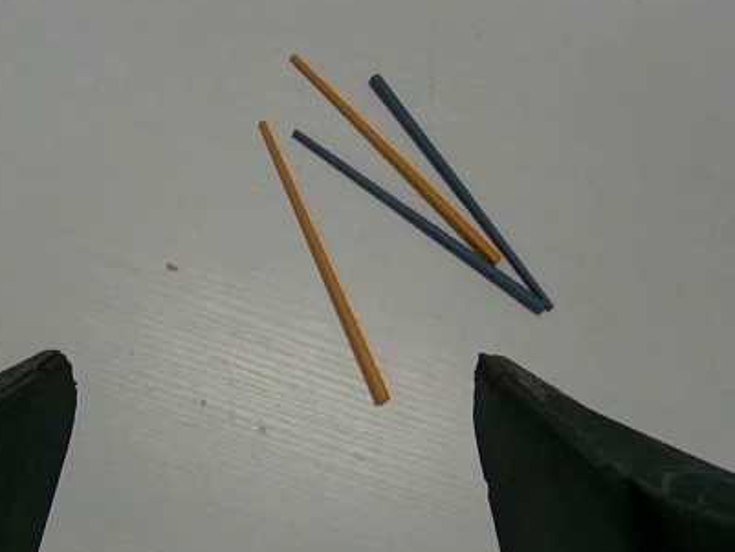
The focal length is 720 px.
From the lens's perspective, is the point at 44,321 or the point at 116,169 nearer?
the point at 44,321

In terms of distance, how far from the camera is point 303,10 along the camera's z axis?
0.487 meters

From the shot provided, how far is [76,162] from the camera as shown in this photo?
1.347 feet

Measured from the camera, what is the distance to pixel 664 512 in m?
0.074

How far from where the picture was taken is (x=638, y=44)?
53.9 cm

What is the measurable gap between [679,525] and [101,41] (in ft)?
1.499

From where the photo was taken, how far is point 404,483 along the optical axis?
0.386 metres

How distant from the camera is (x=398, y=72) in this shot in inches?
19.08

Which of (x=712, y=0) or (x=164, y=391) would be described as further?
(x=712, y=0)

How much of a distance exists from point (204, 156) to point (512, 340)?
213mm

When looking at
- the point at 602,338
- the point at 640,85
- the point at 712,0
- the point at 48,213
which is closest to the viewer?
the point at 48,213

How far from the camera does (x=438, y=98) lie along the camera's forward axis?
484 millimetres

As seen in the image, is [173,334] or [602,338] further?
[602,338]

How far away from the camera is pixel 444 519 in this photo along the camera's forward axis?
1.258 feet

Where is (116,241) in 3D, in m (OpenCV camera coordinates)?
(-0.143, -0.020, 0.399)

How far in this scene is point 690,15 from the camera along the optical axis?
22.12 inches

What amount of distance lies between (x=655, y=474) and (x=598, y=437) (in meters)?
0.013

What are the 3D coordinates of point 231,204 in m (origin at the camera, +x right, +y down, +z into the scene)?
(-0.081, -0.042, 0.423)

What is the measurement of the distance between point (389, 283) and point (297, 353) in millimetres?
70

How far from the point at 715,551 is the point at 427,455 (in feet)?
1.108

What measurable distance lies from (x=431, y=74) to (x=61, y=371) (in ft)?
1.303

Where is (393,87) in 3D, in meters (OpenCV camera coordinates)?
(0.016, -0.124, 0.479)

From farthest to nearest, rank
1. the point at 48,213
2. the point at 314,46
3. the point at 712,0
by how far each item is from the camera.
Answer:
the point at 712,0 → the point at 314,46 → the point at 48,213
